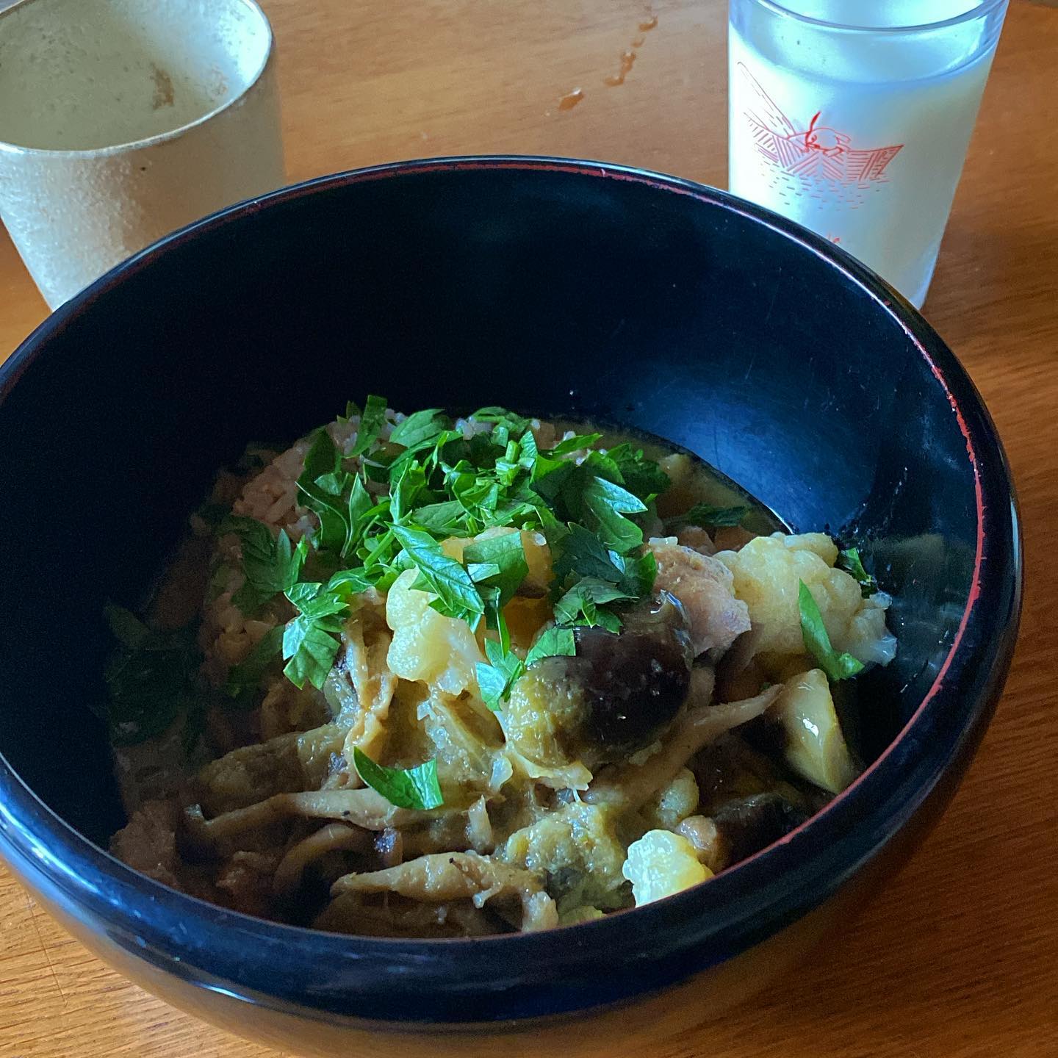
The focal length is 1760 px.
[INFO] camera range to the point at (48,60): 43.8 centimeters
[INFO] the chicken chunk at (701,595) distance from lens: 32.0 centimeters
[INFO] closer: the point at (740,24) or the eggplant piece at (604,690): The eggplant piece at (604,690)
